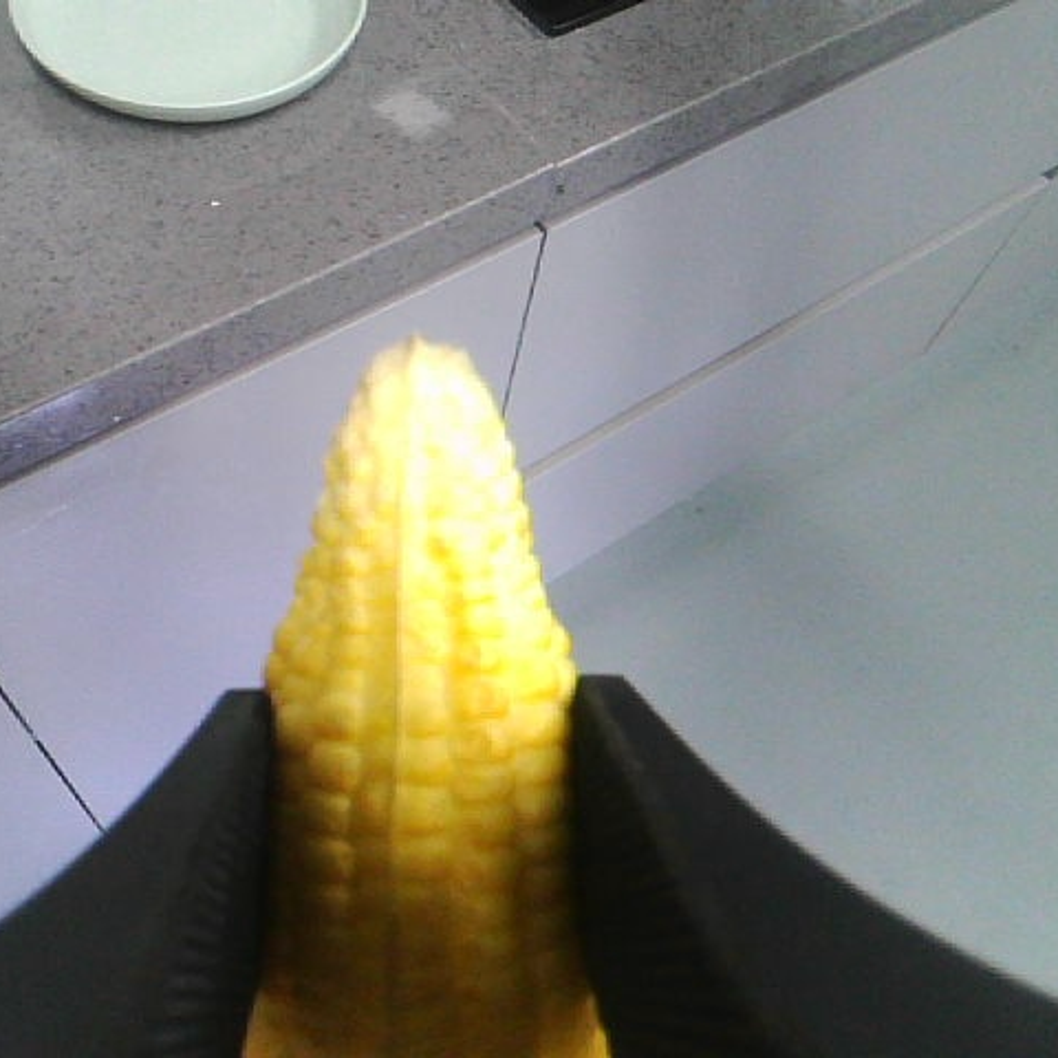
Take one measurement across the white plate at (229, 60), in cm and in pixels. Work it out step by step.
Physical size ≈ 15.7 cm
Edge pixels: (38, 60), (338, 60)
Size in the image = 338 - 38 = 300 px
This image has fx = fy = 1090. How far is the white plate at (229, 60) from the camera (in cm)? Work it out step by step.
Depth = focal length × physical size / size in the image = 1090 × 15.7 / 300 = 57.0 cm
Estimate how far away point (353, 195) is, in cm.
58.0
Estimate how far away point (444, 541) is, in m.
0.110
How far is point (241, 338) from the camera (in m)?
0.552
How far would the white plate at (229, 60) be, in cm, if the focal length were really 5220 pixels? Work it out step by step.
Depth = focal length × physical size / size in the image = 5220 × 15.7 / 300 = 273.2 cm
